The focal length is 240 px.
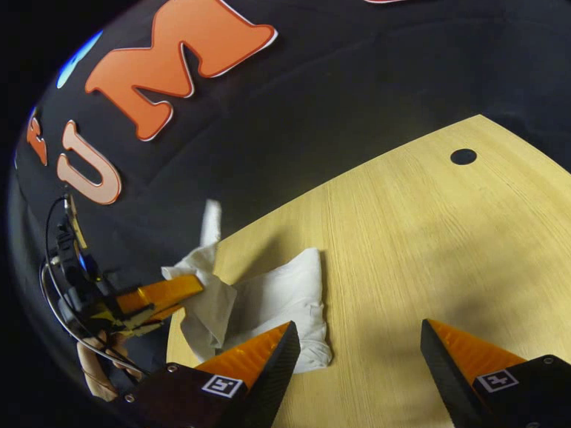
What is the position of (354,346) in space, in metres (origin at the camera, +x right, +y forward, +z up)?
(0.083, 0.273, -0.209)

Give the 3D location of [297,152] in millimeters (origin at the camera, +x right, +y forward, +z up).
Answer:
(22, 541, 163)

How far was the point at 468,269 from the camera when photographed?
0.763ft

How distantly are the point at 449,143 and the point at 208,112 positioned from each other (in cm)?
53.3

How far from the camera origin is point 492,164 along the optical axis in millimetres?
302

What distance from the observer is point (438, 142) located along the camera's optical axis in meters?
0.44

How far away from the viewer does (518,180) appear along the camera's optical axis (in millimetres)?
244

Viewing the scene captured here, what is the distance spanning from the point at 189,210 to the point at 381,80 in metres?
0.62

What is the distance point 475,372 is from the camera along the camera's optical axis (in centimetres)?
5.3

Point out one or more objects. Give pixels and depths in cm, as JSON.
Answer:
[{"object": "tabletop", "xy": [485, 248], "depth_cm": 23.1}]

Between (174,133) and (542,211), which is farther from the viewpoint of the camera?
(174,133)

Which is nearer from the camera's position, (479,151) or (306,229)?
(479,151)

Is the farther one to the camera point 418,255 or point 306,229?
point 306,229

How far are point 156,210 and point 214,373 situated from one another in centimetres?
69.7

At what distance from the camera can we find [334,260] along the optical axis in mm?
419

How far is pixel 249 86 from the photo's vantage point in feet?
1.34

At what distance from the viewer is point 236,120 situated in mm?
469

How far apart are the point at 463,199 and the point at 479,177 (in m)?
0.07
